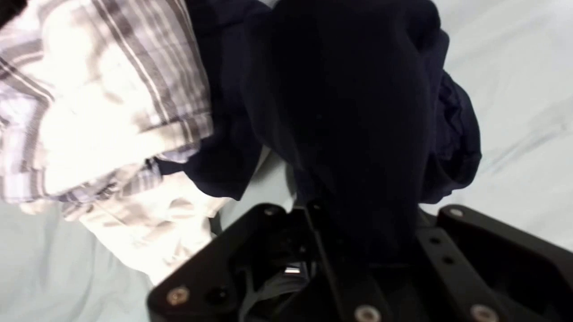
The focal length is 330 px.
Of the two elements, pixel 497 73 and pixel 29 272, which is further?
pixel 29 272

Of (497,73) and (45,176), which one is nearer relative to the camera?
(45,176)

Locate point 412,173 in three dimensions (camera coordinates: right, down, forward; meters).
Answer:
(0.041, 0.004, 0.108)

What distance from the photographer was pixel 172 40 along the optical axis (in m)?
0.244

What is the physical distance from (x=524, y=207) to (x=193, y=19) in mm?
397

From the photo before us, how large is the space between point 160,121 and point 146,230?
153mm

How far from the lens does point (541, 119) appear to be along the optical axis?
0.346m

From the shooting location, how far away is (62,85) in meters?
0.230

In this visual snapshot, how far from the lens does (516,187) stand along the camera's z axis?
364mm

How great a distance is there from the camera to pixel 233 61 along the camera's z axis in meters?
0.294

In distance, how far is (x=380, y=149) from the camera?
0.352 feet

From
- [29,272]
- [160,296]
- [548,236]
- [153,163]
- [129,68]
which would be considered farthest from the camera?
[29,272]

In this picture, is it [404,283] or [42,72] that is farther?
[42,72]

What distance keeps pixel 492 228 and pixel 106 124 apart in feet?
0.770

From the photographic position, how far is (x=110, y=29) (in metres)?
0.226

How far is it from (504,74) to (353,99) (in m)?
0.314

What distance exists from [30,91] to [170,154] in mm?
112

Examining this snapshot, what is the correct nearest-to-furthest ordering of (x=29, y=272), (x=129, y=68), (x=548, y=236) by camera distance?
(x=129, y=68)
(x=548, y=236)
(x=29, y=272)

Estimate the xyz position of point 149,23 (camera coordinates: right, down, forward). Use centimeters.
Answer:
(-10.0, -10.0, 23.6)

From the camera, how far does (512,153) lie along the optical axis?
0.356m

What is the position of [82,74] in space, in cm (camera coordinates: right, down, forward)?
(-14.2, -6.1, 22.6)

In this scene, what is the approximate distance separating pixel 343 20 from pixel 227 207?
335 mm

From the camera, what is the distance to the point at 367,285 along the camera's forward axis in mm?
82
